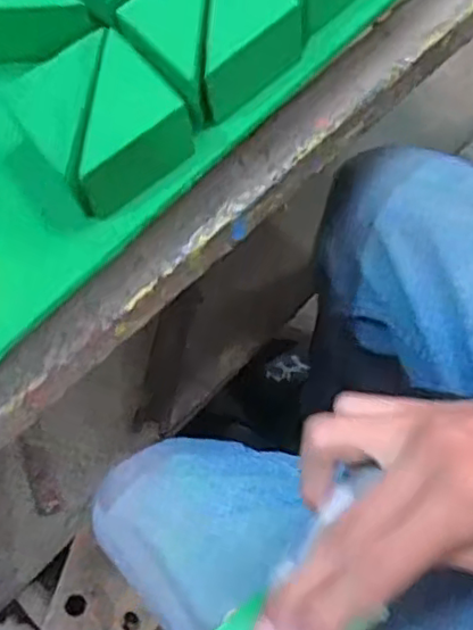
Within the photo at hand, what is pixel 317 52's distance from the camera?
0.36m

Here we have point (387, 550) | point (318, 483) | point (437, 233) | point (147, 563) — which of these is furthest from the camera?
point (437, 233)

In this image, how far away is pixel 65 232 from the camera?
13.02 inches

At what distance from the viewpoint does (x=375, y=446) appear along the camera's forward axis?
0.25m

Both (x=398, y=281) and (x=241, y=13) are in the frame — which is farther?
(x=398, y=281)

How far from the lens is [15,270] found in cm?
32.4

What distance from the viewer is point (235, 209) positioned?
375 mm

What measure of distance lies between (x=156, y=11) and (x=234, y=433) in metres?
0.59

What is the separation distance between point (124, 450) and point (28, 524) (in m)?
0.10

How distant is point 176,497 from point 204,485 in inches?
0.67

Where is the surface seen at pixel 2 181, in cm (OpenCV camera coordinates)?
(-10.9, -6.1, 34.7)

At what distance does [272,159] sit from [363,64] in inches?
2.91

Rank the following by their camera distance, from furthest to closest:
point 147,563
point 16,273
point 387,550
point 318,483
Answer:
point 147,563 > point 16,273 > point 318,483 > point 387,550

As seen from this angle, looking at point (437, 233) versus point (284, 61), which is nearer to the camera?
point (284, 61)

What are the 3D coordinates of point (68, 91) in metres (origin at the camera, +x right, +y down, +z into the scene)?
(-0.072, -0.095, 0.322)

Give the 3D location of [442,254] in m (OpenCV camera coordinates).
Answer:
(0.124, -0.036, 0.424)

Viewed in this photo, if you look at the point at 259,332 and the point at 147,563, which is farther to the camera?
the point at 259,332

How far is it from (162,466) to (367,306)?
17.6 centimetres

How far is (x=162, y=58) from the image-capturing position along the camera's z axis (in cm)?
32.3

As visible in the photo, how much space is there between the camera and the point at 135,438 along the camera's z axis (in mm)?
603

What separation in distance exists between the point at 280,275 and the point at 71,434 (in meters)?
0.23

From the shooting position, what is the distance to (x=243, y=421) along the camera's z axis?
880 millimetres

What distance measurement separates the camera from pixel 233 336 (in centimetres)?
67.3
